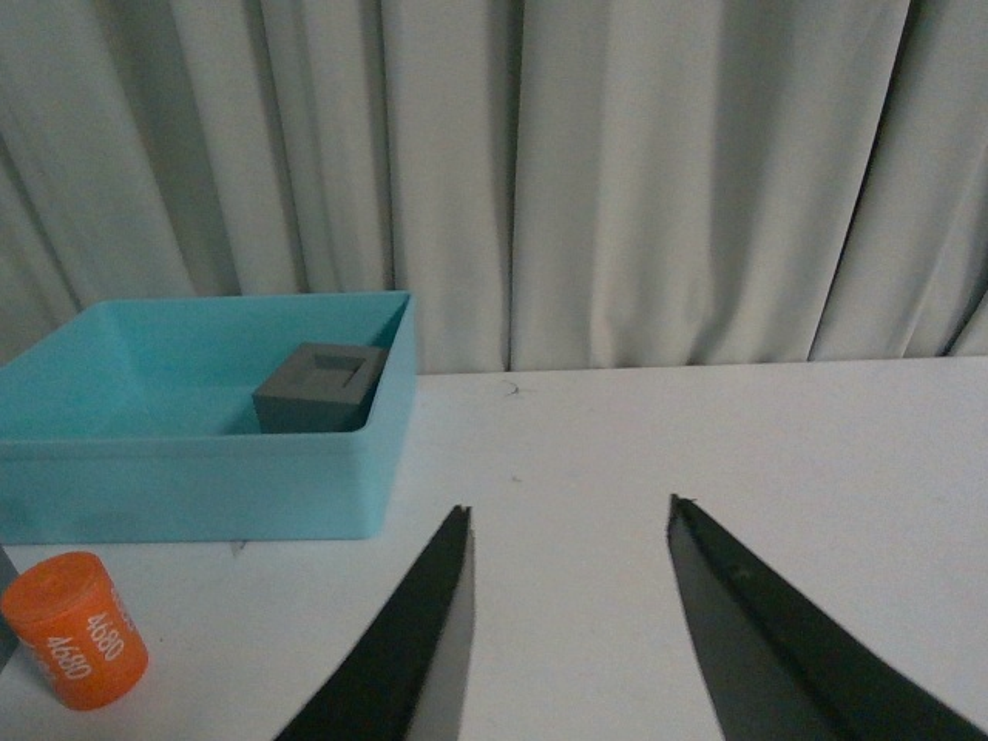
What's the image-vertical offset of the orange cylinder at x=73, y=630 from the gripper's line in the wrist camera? Down: 20.9 cm
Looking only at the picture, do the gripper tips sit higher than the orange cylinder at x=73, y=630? Yes
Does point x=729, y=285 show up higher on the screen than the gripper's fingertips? Yes
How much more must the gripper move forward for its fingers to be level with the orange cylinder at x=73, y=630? Around 13.6 cm
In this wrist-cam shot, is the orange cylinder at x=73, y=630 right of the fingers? No
